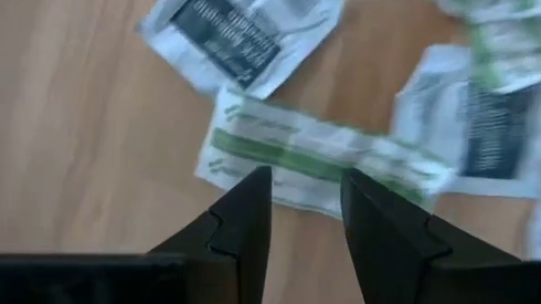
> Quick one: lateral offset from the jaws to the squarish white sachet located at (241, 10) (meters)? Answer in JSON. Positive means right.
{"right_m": -0.022}
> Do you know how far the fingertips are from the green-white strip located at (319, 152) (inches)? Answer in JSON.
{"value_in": 0.8}
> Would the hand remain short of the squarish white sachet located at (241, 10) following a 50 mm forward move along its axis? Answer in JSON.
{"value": false}
